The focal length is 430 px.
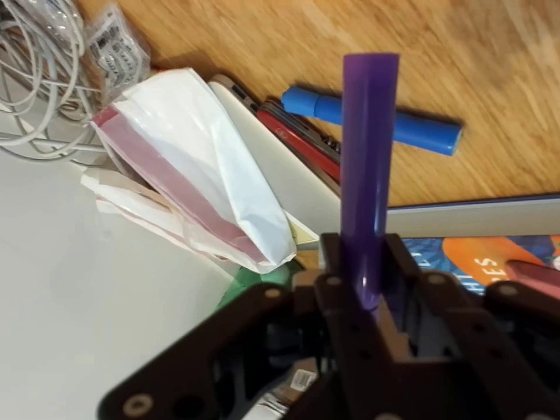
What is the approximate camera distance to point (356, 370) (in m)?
0.082

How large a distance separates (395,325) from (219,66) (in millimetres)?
253

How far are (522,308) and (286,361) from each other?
65mm

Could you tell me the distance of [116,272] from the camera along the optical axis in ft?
1.830

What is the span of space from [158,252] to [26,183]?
180mm

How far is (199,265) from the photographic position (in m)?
0.613

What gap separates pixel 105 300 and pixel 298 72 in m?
0.405

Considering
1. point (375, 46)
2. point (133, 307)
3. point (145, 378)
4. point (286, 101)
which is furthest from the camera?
point (133, 307)

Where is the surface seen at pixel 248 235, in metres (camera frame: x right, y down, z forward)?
(-0.032, 0.026, 0.429)

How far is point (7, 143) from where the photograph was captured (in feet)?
1.393

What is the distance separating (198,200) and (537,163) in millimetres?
292

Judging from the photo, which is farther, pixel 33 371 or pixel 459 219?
pixel 33 371

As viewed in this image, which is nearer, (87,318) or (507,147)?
(507,147)

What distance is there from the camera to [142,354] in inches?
22.08

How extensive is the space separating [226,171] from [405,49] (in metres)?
0.198

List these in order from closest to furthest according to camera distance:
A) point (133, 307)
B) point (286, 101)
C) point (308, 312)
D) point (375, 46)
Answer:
point (308, 312), point (375, 46), point (286, 101), point (133, 307)

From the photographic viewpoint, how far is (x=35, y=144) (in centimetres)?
46.0

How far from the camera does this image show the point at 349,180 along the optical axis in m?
0.144

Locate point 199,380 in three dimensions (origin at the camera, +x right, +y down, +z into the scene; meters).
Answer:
(-0.017, 0.035, 0.088)

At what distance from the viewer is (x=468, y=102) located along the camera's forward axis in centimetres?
24.3

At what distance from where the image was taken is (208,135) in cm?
37.5

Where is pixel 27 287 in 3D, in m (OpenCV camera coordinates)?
(-0.299, 0.092, 0.508)

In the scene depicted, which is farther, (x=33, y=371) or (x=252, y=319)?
(x=33, y=371)
